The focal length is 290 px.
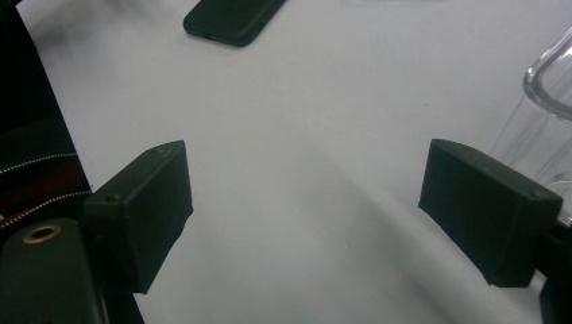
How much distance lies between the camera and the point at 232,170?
0.177 meters

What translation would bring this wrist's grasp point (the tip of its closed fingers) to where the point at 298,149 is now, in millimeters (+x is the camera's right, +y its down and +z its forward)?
(-1, -14, 58)

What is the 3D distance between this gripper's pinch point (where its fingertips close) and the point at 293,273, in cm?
5.3

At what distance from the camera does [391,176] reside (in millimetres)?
146

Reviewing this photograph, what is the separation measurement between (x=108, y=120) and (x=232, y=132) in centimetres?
11.8

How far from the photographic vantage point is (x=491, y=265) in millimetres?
73

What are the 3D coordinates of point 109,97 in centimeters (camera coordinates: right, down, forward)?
(-15.0, -5.5, 25.0)

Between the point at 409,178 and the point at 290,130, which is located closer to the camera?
the point at 409,178

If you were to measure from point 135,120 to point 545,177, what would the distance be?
0.252 meters

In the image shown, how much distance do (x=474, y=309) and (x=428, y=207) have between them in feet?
0.165

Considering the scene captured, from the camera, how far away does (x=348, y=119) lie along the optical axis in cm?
17.0

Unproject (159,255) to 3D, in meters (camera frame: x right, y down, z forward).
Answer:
(-0.032, 0.024, 0.075)

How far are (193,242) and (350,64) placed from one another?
0.145m

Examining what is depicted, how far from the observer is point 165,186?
8.0 cm

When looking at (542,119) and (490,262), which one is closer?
(490,262)

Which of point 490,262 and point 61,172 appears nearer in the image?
point 490,262

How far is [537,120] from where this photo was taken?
13.7cm

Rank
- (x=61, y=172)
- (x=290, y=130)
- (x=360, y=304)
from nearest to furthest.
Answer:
(x=360, y=304) → (x=290, y=130) → (x=61, y=172)

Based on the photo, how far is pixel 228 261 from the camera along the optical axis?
5.93 inches

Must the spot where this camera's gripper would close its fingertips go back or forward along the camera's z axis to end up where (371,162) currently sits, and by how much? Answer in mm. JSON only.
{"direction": "forward", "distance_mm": 41}

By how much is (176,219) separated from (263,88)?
0.136 m

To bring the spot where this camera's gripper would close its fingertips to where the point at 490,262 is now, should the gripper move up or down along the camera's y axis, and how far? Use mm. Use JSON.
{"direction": "down", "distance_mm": 19}

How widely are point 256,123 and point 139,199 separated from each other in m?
0.126

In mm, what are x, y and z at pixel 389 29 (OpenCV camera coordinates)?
(69, -88, 194)

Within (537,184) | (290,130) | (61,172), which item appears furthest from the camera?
(61,172)

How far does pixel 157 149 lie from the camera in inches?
3.55

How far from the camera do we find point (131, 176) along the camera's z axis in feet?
0.244
